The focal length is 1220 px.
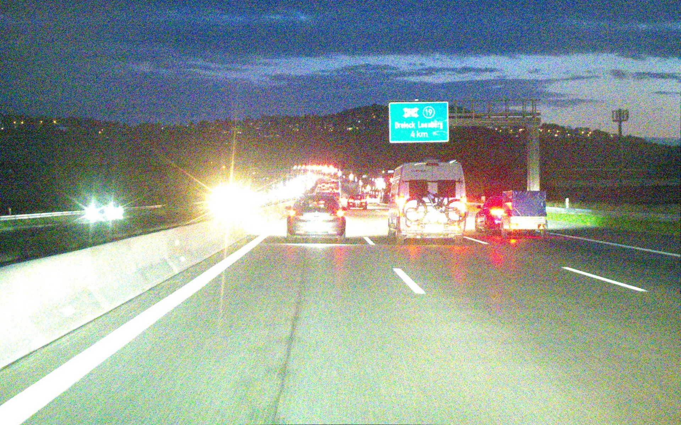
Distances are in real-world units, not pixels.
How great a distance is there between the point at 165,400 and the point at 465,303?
890 centimetres

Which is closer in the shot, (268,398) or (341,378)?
(268,398)

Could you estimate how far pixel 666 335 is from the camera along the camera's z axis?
44.2 ft

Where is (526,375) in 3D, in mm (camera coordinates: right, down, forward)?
(1590, 1413, 10288)

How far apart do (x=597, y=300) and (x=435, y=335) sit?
5.19 m

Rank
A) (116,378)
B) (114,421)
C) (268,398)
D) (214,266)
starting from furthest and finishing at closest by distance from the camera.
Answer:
(214,266)
(116,378)
(268,398)
(114,421)

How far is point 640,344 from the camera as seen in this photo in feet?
41.5

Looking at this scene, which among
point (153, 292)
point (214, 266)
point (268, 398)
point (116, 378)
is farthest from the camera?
point (214, 266)

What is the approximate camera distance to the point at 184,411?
8583 mm

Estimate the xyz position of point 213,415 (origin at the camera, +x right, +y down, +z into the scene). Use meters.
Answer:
(-0.86, 1.42, 8.36)

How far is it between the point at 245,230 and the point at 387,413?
99.4 ft

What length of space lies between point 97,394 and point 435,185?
26.1m

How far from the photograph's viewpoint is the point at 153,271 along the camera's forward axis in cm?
1891

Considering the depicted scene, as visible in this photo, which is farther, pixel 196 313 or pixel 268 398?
pixel 196 313

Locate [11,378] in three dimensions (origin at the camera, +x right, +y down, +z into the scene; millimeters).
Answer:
(-2656, 1376, 9875)

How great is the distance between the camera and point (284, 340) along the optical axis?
12.6m

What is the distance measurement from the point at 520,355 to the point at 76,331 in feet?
15.1

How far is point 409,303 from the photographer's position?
17129mm

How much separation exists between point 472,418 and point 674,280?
48.1 ft

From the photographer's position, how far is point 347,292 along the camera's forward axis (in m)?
19.0

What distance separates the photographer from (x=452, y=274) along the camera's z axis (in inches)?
929

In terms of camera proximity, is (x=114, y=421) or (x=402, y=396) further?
(x=402, y=396)

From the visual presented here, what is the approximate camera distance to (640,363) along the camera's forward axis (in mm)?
11227
